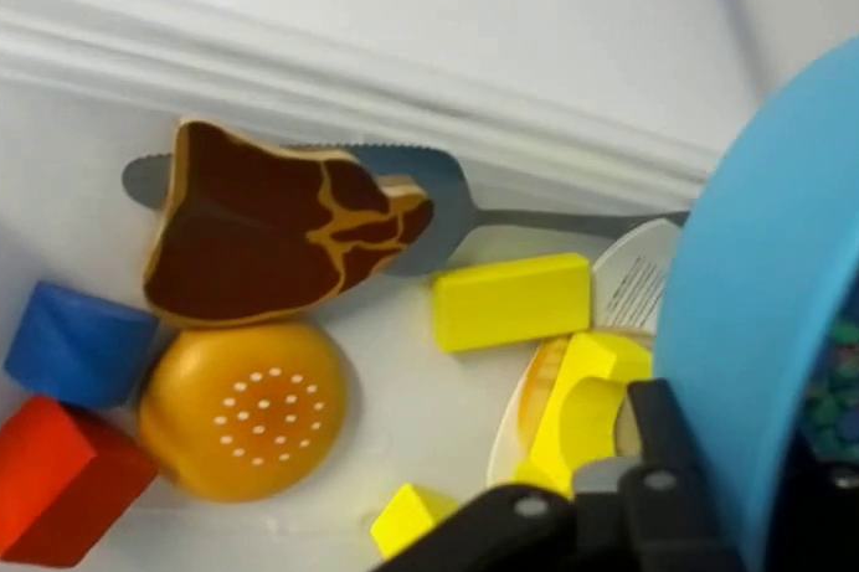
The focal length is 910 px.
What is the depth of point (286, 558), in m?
0.354
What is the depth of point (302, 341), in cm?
31.1
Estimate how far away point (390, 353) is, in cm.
34.6
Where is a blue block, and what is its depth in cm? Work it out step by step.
Pixel: (82, 338)
Edges: (63, 402), (95, 298)
Apparent size = √((95 − 63)² + (402 − 298)²) = 109 px
Real size ≈ 3.3 cm
Distance from the camera = focal length × real size ÷ apparent size = 910 × 3.3 ÷ 109 = 27.6 cm
